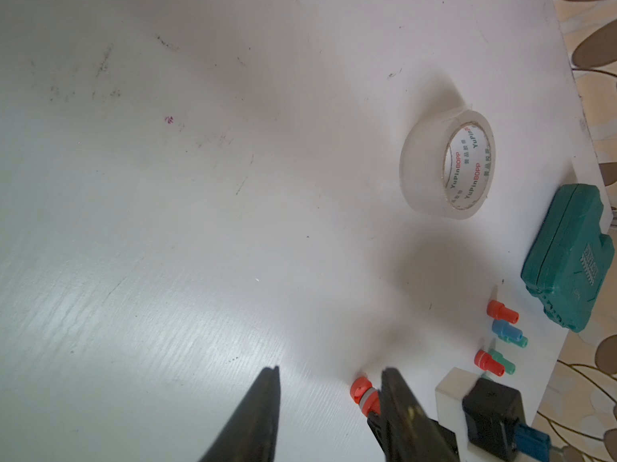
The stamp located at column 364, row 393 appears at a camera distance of 11.4 in.
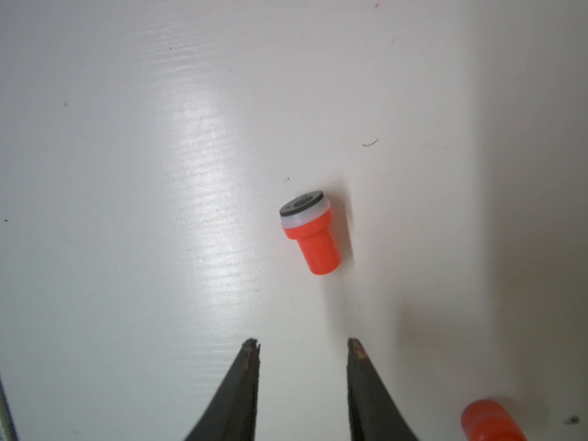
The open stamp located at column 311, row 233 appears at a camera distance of 4.6 in.
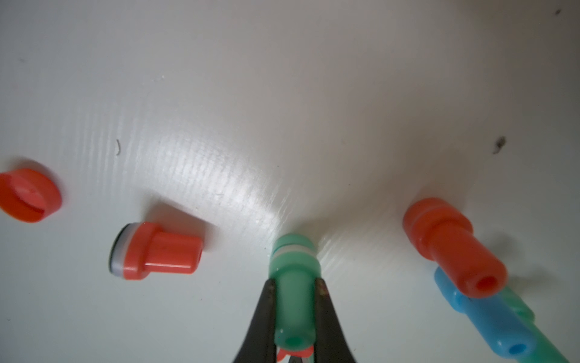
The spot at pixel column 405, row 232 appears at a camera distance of 4.4 in.
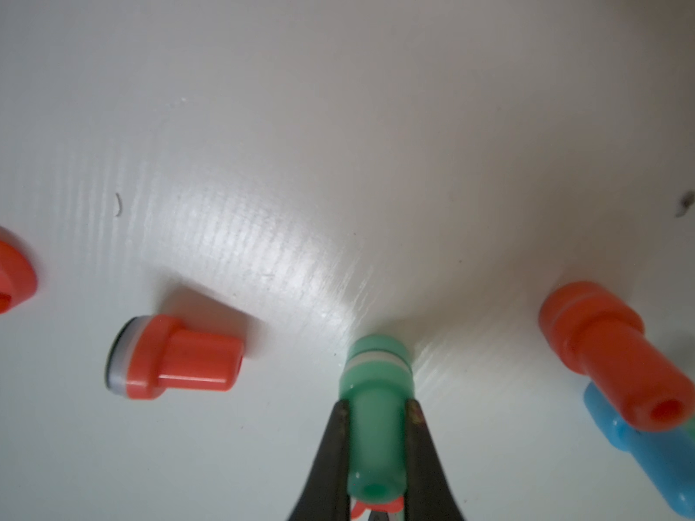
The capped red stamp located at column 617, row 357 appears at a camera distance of 3.0 in.
